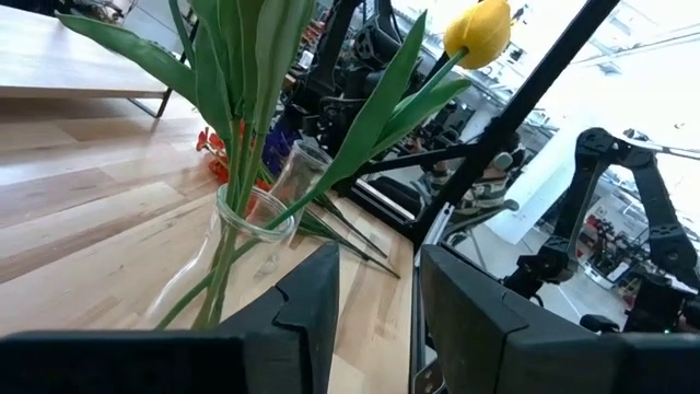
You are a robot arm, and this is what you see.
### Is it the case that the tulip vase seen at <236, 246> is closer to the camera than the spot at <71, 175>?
yep

